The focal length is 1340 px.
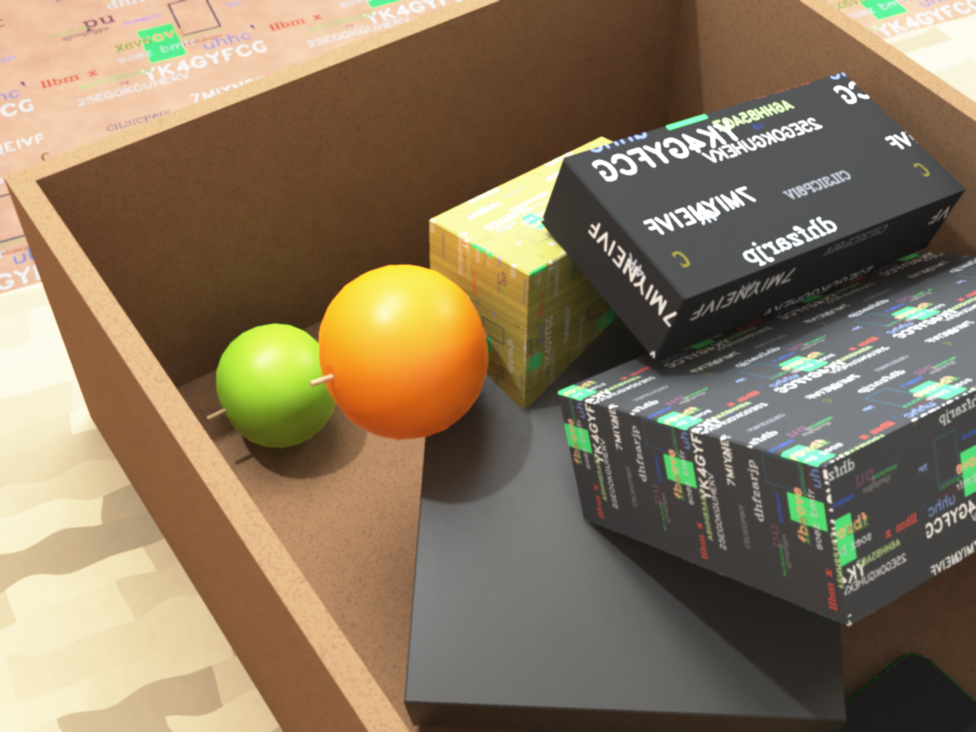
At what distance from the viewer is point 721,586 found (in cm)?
57.9

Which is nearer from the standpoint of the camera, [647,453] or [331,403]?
[647,453]

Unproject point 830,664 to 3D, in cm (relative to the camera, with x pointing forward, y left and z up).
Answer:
(56.2, -14.4, -12.5)

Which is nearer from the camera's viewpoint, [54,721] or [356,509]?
[54,721]

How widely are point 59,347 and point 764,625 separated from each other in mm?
427

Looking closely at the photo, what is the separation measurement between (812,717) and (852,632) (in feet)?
0.31

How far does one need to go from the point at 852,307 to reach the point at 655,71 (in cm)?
25.4

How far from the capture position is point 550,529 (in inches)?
23.41

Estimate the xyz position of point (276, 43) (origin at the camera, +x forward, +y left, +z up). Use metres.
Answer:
(2.228, 0.352, 0.536)

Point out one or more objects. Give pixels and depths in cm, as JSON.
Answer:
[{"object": "box", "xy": [746, 210], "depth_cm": 57.5}]

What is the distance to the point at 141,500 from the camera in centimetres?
69.1

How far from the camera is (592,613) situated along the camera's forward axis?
576 mm

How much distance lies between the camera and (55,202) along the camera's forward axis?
0.61m

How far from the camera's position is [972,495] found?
491 millimetres

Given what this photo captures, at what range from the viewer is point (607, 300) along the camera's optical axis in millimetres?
576

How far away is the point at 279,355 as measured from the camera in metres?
0.67

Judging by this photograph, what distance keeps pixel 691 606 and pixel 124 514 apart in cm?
29.6

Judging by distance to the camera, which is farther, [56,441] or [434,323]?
[56,441]
